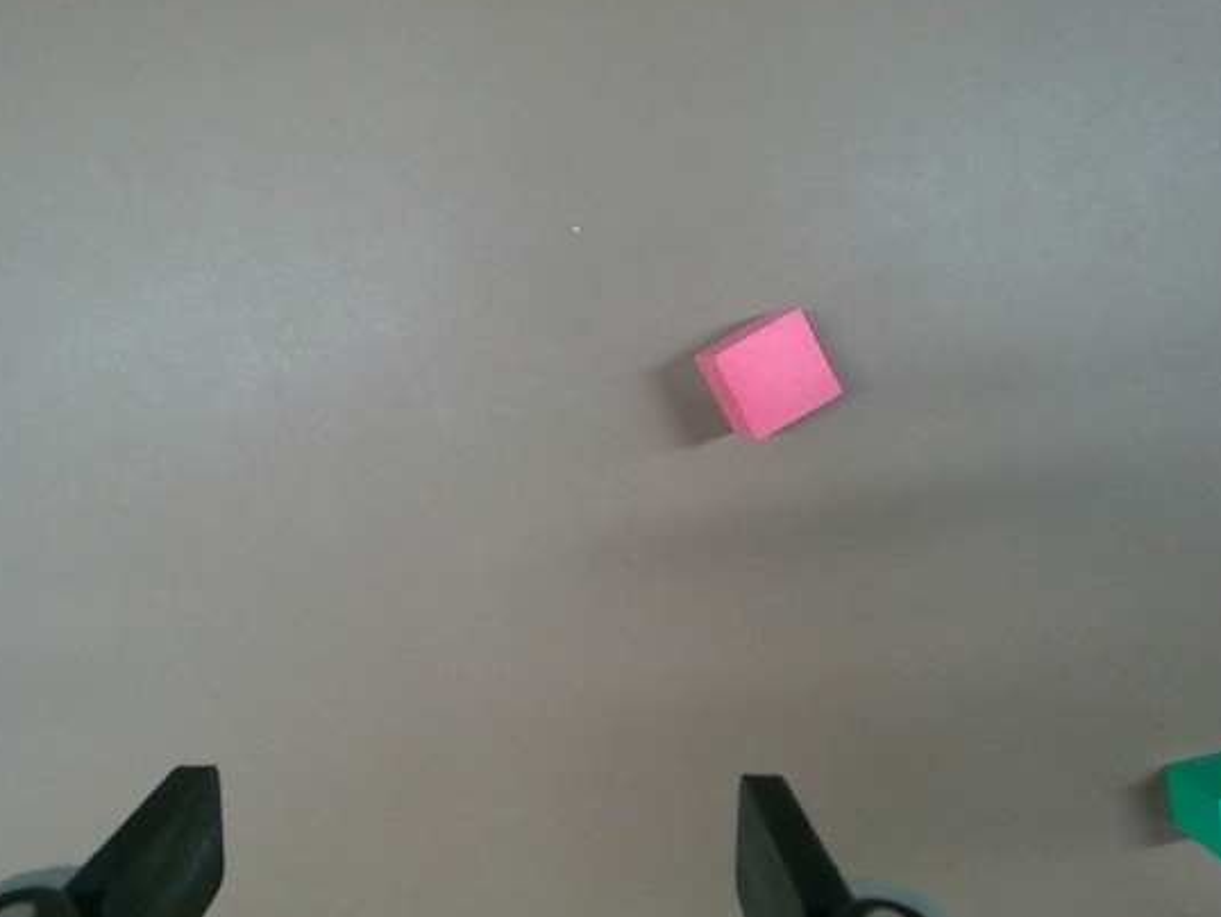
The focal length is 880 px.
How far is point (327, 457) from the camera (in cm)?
59.7
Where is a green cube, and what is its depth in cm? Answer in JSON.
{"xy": [1213, 788], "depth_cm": 60.5}
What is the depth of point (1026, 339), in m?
0.589
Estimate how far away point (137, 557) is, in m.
0.607
